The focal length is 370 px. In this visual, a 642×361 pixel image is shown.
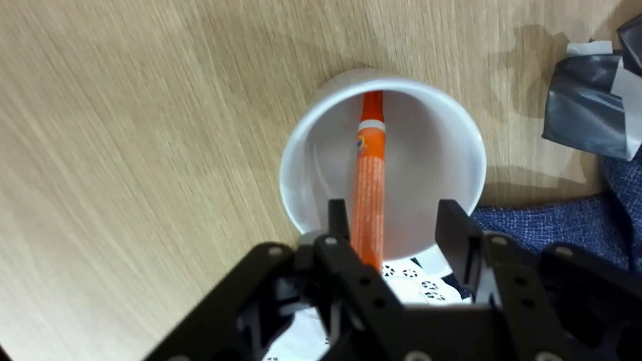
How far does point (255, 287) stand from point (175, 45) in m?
0.183

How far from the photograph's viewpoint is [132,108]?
9.50 inches

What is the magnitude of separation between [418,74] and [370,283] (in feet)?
0.579

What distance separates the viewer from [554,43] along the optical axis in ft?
0.756

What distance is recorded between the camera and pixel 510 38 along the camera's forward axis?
0.229m

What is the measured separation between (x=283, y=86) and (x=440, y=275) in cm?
15.0

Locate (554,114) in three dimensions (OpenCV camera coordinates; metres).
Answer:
(0.134, -0.040, 0.215)

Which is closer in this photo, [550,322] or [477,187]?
[550,322]

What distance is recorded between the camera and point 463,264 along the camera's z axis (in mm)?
137

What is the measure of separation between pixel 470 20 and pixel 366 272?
0.624 feet

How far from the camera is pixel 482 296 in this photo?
0.359 feet

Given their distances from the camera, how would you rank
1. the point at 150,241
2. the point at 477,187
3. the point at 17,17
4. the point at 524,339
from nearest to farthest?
the point at 524,339, the point at 477,187, the point at 17,17, the point at 150,241

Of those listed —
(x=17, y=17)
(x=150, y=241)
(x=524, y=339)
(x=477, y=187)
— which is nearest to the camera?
(x=524, y=339)

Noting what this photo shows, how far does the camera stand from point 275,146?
25.5 cm

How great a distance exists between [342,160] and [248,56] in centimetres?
8.9

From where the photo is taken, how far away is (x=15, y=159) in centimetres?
25.5

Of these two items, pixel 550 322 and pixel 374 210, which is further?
pixel 374 210

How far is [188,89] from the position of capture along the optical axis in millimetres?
237

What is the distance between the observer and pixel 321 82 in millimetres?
237

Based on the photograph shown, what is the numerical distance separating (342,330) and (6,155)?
0.277m

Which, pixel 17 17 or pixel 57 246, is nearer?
pixel 17 17

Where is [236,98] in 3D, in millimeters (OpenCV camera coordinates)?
(-57, -54, 240)

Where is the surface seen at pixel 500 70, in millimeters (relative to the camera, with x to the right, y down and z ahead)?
(114, -71, 237)
